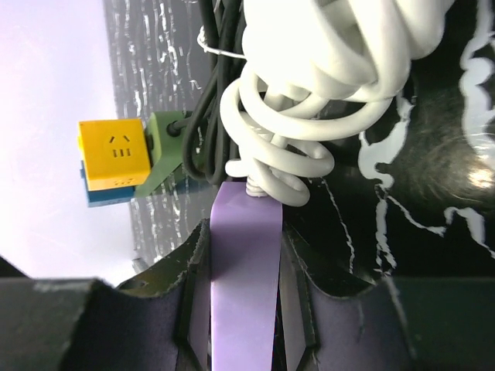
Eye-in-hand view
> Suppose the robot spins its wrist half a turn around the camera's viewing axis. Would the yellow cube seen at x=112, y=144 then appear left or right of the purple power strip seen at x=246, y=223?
Right
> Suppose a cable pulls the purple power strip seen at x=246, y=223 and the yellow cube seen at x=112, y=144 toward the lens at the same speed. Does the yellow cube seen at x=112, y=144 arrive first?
No
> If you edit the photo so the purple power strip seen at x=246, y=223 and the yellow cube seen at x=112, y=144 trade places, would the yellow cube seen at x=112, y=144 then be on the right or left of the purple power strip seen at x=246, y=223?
Right
